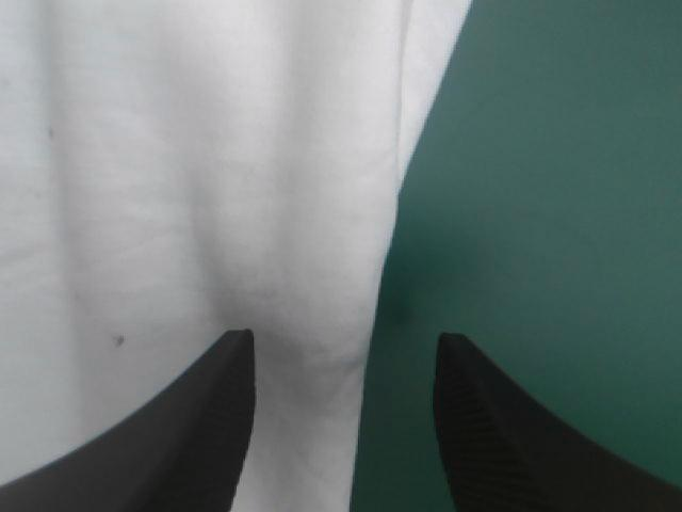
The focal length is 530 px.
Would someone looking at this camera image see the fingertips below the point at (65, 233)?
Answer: Yes.
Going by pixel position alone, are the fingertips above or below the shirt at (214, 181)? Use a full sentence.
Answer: The fingertips appear below the shirt at (214, 181) in the shot.
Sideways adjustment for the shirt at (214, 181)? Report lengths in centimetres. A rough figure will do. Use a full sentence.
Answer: The arm's lateral step to align the jaws with the shirt at (214, 181) is 3 centimetres left.
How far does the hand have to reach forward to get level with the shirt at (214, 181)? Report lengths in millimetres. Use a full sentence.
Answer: Ignoring sideways offset, the shirt at (214, 181) is ahead of the fingertips along the tool axis by 16 millimetres.
